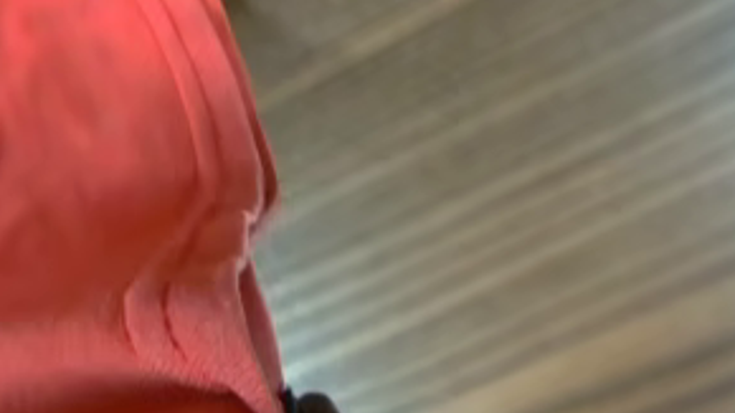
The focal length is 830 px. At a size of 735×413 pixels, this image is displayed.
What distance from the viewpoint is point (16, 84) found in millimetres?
210

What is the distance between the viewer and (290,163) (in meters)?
0.223

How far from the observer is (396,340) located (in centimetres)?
24.4

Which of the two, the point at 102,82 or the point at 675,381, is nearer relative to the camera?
the point at 102,82

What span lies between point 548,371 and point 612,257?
0.128 ft

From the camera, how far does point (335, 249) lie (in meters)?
0.233

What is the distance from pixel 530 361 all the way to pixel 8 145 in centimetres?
15.9

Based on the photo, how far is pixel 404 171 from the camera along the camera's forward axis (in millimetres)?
223

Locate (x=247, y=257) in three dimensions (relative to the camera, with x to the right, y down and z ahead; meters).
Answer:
(-0.034, 0.014, 0.230)

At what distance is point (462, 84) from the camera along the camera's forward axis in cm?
21.4

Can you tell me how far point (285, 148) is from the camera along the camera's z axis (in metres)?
0.222

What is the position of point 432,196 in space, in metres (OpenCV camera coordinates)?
(0.017, -0.003, 0.226)

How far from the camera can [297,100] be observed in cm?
21.7

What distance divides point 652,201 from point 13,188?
173 mm

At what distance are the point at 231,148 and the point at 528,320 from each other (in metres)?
0.096

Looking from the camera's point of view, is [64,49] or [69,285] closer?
[64,49]

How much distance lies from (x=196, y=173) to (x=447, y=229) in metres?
0.070

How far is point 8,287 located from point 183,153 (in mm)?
67

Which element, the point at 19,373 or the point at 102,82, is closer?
the point at 102,82

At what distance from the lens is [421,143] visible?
0.722 ft

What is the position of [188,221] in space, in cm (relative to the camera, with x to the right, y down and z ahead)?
(-5.0, 0.4, 22.5)
